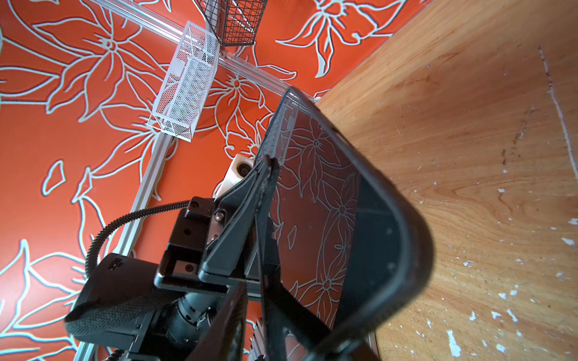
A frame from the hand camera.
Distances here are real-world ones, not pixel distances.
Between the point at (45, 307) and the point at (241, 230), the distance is 68.9 centimeters.
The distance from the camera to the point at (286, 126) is 13.3 centimeters.
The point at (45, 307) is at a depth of 48.2 centimeters.
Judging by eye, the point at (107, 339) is 17.3 centimeters from the camera.
